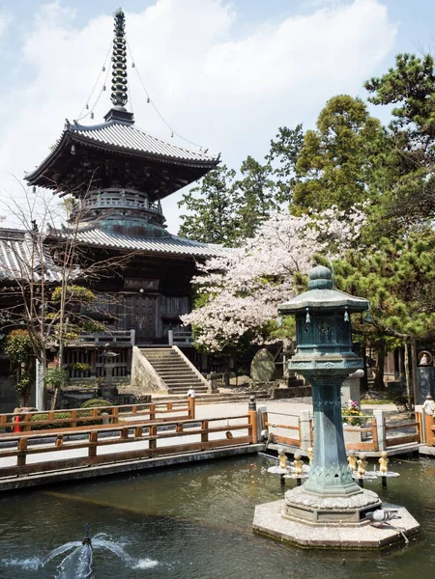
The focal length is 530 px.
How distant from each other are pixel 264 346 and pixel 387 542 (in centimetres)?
2379

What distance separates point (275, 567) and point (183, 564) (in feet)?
4.11

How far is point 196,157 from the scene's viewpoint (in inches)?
1264

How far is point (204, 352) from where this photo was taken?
28.0 metres

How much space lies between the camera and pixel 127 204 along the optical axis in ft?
101

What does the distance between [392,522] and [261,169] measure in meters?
52.2

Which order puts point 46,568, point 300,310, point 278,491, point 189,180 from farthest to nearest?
point 189,180
point 278,491
point 300,310
point 46,568

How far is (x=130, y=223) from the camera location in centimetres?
3033

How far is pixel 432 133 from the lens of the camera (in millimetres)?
15609

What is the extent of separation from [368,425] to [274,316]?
11.9m

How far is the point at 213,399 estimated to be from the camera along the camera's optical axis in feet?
76.9

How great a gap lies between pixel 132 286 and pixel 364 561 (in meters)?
23.1

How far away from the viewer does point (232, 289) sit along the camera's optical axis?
27219 millimetres

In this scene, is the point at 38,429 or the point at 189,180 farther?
the point at 189,180

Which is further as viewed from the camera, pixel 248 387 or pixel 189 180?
pixel 189 180

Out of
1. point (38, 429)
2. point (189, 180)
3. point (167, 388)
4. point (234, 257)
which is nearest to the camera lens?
point (38, 429)

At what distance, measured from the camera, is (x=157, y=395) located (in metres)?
23.2

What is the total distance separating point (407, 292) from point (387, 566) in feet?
28.7

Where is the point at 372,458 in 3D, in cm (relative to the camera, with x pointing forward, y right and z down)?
(1284, 378, 413)

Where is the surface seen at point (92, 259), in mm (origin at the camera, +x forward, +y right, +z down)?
(26672, -6331, -1540)

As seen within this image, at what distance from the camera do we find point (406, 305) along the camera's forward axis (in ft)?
46.0

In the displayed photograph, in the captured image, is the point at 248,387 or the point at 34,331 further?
the point at 248,387

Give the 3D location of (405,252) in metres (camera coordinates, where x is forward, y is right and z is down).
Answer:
(13.88, 4.95, -0.98)
